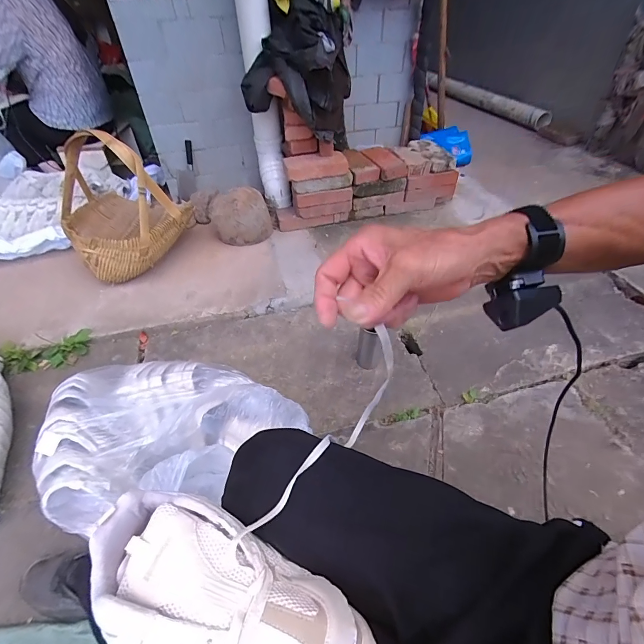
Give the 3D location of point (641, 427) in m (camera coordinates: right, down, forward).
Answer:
(0.800, 0.264, 0.881)

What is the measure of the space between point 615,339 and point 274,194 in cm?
135.9

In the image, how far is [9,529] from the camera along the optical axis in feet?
2.431

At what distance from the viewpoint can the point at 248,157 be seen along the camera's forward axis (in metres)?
1.563

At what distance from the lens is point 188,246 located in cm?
139.0

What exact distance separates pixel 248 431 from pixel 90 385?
427 mm

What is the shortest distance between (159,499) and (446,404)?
2.553 feet

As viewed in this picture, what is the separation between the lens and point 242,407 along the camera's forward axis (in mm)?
717

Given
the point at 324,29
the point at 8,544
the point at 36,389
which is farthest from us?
the point at 324,29

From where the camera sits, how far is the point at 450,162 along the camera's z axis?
4.975 feet

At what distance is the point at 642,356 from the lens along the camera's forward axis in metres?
1.037

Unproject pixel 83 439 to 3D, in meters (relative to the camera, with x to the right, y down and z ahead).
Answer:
(-0.496, 0.244, 0.729)

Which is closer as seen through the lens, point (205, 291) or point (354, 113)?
point (205, 291)

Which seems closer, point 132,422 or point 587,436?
point 132,422

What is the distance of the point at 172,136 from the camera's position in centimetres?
148.2

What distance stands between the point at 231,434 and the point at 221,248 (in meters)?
0.870

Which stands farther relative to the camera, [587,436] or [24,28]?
[24,28]

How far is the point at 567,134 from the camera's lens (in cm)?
220.1

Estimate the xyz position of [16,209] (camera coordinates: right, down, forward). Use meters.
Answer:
(-1.239, -0.457, 1.423)

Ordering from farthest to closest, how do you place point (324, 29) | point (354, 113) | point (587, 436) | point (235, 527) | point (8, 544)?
1. point (354, 113)
2. point (324, 29)
3. point (587, 436)
4. point (8, 544)
5. point (235, 527)

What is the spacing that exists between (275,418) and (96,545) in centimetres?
38.5

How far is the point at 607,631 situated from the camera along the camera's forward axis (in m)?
0.245

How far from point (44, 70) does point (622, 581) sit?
2.250m
